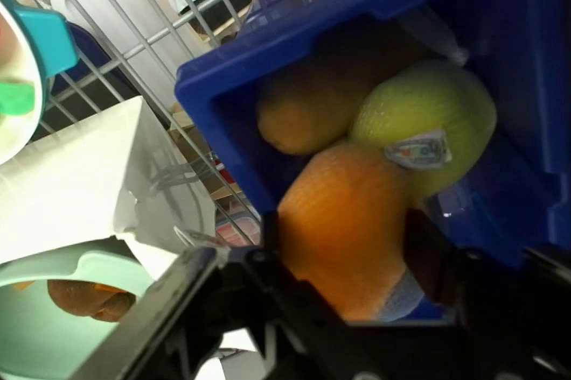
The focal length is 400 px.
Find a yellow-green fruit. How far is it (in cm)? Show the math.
Pixel: (434, 97)
Endpoints: (384, 82), (475, 161)
Size in pixels = sqrt((475 - 384)^2 + (161 - 82)^2) = 121 px
Actual size: about 5.4 cm
Depth = focal length * actual size / size in pixels = 400 * 5.4 / 121 = 17.9 cm
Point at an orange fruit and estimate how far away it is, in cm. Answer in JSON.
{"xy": [343, 205], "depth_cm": 14.9}
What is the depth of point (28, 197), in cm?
23.3
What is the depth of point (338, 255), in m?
0.148
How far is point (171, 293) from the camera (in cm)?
10.4
